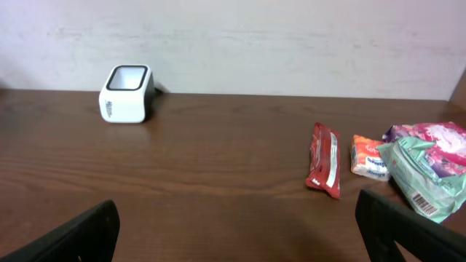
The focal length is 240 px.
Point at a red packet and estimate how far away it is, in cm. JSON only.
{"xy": [322, 180], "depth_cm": 32.0}
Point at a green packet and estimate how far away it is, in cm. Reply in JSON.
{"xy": [434, 193], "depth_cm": 27.1}
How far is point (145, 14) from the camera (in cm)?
52.1
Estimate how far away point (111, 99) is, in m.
0.454
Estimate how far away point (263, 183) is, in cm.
34.4
